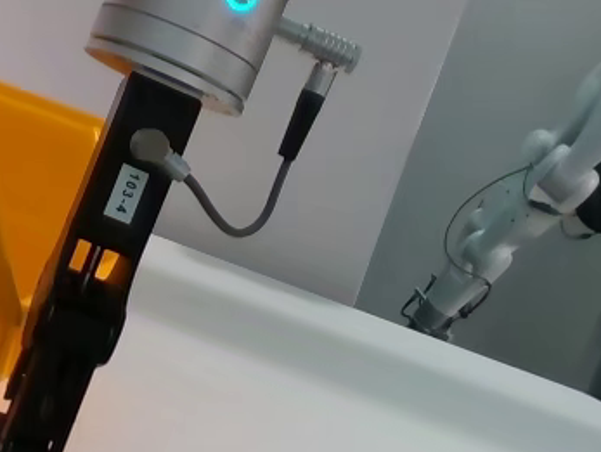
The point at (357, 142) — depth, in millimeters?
Roughly 847 mm from the viewpoint.
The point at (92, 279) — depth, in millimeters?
Roughly 328 mm from the viewpoint.
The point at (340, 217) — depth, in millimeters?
Roughly 860 mm from the viewpoint.
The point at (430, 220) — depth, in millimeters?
Roughly 2385 mm from the viewpoint.
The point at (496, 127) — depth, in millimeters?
Roughly 2335 mm from the viewpoint.
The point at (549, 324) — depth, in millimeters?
Roughly 2280 mm from the viewpoint.
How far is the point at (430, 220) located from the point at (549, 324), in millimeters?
Roughly 342 mm in a straight line.
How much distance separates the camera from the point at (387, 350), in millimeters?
Around 726 mm.
